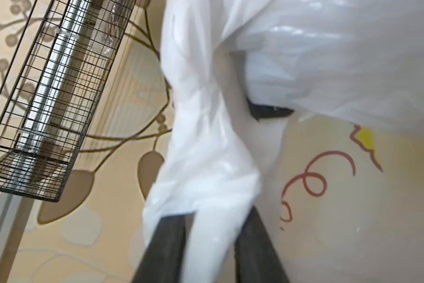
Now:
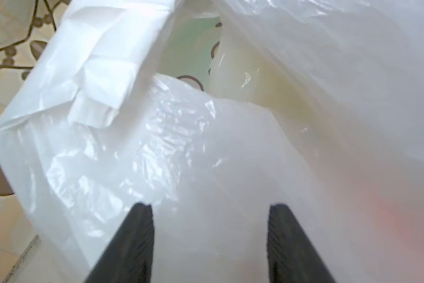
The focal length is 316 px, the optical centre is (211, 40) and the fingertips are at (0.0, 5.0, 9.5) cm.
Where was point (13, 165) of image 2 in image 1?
out of view
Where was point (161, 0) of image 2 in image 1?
[237, 186]
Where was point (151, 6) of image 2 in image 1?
[228, 197]
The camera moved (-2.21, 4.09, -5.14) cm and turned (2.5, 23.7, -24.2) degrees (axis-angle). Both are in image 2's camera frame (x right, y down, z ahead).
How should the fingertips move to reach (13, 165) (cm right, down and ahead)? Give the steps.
Same point in image 1: out of view, so can't triangulate
Depth ~ 11.0 cm
Right of the camera ~ -6.9 cm
Down from the camera ~ 4.1 cm
From the fingertips = (right, down, depth) - fingertips = (-6.9, 4.1, 11.0) - (0.0, 5.0, 9.5) = (-6.9, -0.9, 1.5) cm
Would the fingertips close on that exact spot? no
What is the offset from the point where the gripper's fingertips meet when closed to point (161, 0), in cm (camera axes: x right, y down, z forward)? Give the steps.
Same point in image 1: (237, 186)
Lens distortion: small
With the camera's turn undone = (237, 186) rotated by (-2.5, -23.7, 24.2) degrees = (30, 186)
Shift in y = 186 - 0 = 186 px
Pixels from centre = 186 - 40 = 146 px
Depth = (focal length * move down - pixels from centre * move ahead) / shift = (316 * 4.09 - 146 * (-5.14)) / 186 = (1292.44 - (-750.44)) / 186 = 2042.88 / 186 = 11.0 cm
Right of the camera = (x - centre x) * depth / focal length = (161 - 211) * 11.0 / 316 = -1.7 cm
Down from the camera = (y - centre y) * depth / focal length = (0 - 40) * 11.0 / 316 = -1.4 cm
From the fingertips = (right, down, depth) - fingertips = (-1.7, -1.4, 11.0) - (0.0, 5.0, 9.5) = (-1.7, -6.4, 1.5) cm
Would the fingertips close on that exact spot? no
